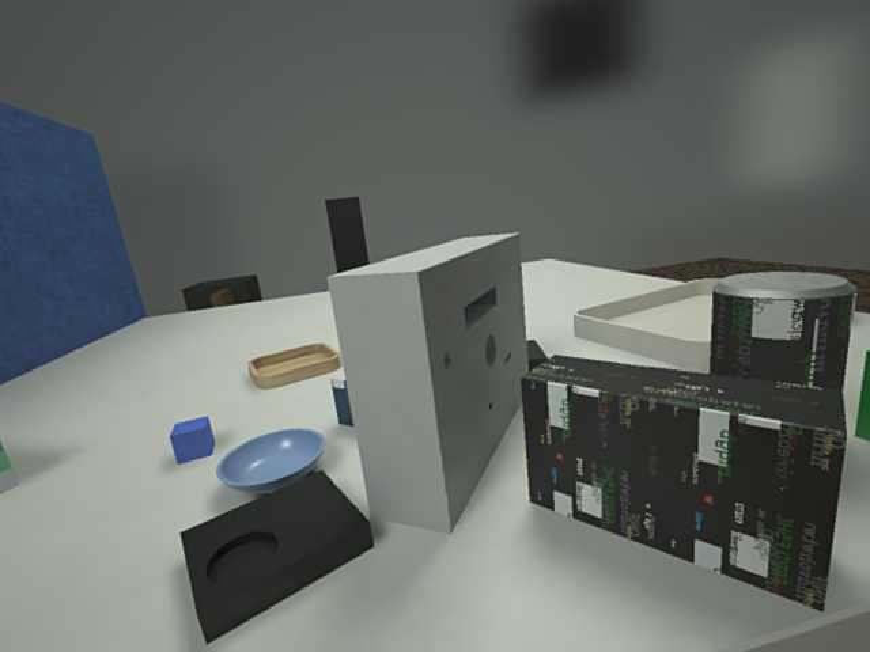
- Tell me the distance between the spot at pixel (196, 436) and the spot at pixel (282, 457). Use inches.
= 3
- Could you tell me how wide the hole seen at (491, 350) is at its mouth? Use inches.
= 1
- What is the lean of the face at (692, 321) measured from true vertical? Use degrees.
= 90
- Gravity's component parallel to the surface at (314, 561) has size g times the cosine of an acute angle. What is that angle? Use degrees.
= 0
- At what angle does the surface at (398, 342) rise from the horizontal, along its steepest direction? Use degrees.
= 90
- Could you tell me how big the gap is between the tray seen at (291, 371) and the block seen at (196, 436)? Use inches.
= 5
